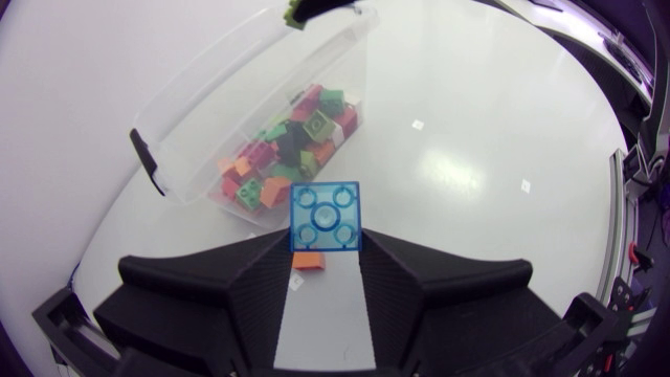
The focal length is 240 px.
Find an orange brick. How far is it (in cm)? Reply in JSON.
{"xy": [275, 190], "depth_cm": 25.6}
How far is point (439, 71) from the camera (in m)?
0.398
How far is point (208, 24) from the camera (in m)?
0.426
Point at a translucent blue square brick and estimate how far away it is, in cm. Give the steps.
Pixel: (325, 200)
Endpoints: (291, 216), (359, 216)
Size in the image = 359 - 291 = 68 px
True size ≈ 2.9 cm
Distance from the camera = focal length * true size / size in the image = 240 * 2.9 / 68 = 10.2 cm
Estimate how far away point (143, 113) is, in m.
0.222
